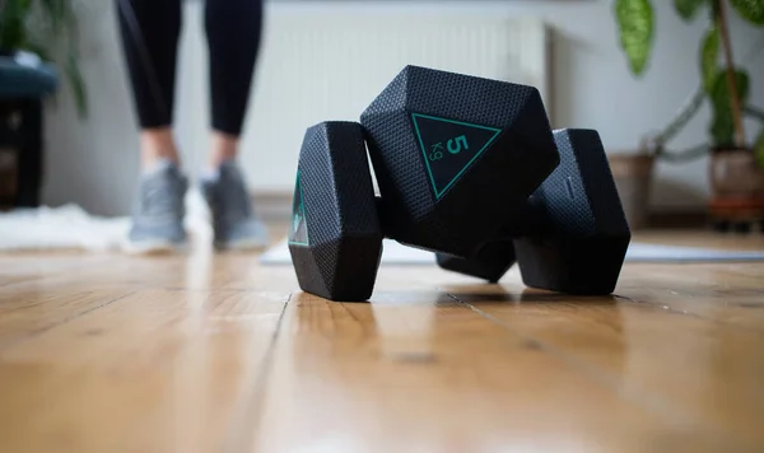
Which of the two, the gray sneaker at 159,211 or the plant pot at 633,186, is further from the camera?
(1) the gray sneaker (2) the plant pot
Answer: (2) the plant pot
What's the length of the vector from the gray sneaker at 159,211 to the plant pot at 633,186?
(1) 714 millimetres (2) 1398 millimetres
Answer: (2) 1398 millimetres
